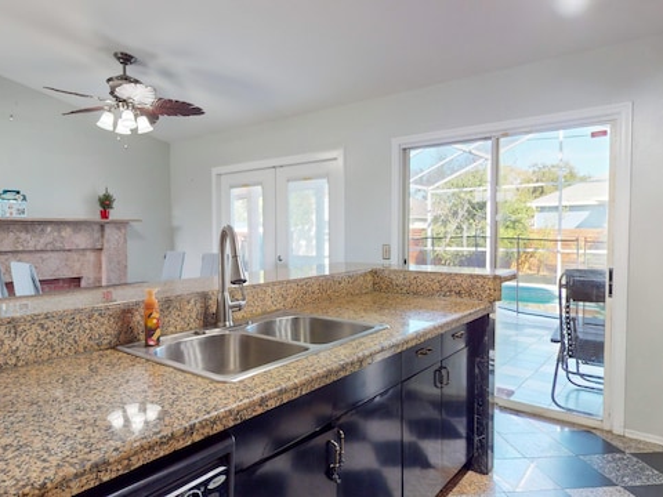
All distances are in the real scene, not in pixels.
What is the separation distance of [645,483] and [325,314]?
183 cm

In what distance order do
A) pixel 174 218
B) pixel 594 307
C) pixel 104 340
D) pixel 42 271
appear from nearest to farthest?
pixel 104 340 < pixel 594 307 < pixel 42 271 < pixel 174 218

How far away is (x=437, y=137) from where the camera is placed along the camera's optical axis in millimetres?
3399

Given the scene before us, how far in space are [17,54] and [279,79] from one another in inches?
89.3

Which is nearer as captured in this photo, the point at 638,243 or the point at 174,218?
the point at 638,243

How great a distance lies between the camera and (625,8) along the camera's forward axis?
2.37m

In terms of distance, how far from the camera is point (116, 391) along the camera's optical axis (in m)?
0.96

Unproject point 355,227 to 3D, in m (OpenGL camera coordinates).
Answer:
(0.20, 0.18, -3.86)

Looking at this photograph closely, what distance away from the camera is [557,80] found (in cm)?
292

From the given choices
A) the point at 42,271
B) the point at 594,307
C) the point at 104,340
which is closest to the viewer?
the point at 104,340

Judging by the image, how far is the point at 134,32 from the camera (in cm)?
295

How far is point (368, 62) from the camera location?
3.12m

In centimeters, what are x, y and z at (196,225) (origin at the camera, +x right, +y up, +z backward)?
(-163, 27, -525)

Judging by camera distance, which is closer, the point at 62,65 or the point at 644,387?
the point at 644,387

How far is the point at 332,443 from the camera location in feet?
4.03

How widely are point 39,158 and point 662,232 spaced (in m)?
5.26

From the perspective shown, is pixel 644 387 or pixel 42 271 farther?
pixel 42 271

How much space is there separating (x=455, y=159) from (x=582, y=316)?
54.2 inches

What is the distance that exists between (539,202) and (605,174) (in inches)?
15.7

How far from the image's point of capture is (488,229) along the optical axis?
3.32 m

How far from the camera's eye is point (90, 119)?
477 cm

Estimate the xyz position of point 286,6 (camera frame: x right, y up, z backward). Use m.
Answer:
(-0.26, 1.38, -2.53)

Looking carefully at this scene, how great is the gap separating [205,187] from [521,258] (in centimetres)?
347
